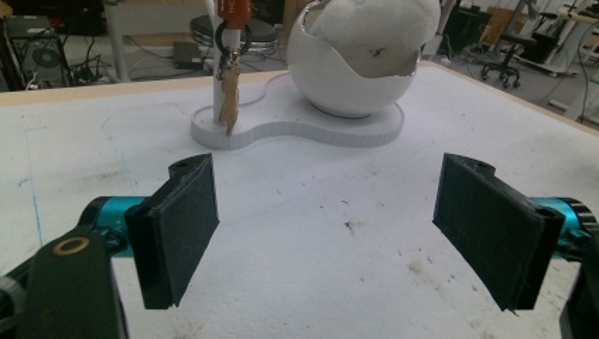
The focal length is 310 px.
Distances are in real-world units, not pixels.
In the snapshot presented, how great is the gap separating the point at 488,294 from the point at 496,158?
0.686 feet

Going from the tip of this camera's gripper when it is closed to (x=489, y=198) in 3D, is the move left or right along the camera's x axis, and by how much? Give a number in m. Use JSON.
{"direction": "right", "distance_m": 0.040}

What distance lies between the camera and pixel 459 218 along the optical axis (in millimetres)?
93

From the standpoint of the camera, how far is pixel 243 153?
27.0 cm

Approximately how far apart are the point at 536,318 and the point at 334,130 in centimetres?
20.6

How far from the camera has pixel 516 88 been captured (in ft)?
9.977

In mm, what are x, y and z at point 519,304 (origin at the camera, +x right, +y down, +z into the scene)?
(52, 32, 72)

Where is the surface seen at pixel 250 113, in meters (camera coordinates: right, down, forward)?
(-0.049, -0.056, 0.304)

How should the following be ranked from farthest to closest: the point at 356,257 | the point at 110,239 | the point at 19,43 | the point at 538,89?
the point at 538,89
the point at 19,43
the point at 356,257
the point at 110,239

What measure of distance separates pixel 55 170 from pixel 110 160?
0.112 ft

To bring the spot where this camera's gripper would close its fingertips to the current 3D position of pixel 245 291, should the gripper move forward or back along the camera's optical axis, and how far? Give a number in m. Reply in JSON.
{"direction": "forward", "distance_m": 0.053}

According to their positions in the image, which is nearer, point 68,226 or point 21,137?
point 68,226

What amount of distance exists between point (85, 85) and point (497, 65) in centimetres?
372.9

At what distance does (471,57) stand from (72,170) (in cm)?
412.1

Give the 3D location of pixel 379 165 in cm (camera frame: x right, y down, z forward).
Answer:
(7.5, -0.4, 29.1)

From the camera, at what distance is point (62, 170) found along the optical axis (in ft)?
0.704

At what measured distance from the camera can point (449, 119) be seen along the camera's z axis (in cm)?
41.9

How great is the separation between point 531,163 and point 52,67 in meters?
1.625

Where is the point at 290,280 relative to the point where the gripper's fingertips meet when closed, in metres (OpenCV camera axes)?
(-0.015, 0.056, 0.063)

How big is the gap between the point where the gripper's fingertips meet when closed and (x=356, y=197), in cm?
14.0

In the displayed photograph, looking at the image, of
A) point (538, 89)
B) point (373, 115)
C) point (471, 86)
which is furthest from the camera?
point (538, 89)

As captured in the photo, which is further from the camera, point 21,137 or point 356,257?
point 21,137

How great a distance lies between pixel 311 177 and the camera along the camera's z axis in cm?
25.8

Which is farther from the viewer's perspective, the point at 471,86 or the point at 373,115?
the point at 471,86

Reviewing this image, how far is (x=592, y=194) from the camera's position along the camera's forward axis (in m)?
0.321

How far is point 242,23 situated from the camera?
0.755ft

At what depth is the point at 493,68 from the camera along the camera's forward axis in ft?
10.882
